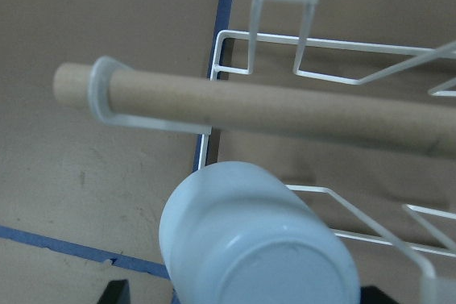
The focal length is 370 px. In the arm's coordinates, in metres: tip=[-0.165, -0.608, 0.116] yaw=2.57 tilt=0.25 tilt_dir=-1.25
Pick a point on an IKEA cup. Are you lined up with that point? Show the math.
IKEA cup: at (255, 272)
Spot straight below the gripper: (241, 289)
Gap right in the picture ≈ 0.010 m
Gap up in the picture ≈ 0.020 m
Picture right, in the arm's axes = (cos(yaw), sin(yaw)) = (cos(2.57), sin(2.57)) = (-0.841, 0.541)
Picture up, in the arm's axes = (-sin(yaw), cos(yaw)) = (-0.541, -0.841)
Move = gap right × picture right + gap up × picture up = 0.010 × (-0.841, 0.541) + 0.020 × (-0.541, -0.841) = (-0.019, -0.011) m
Goal = tip + move = (-0.165, -0.608) + (-0.019, -0.011) = (-0.184, -0.619) m
Distance to move = √((-0.019)² + (-0.011)²) = 0.022 m
Lined up (within 0.02 m)? 0.022 ≥ 0.02, so no
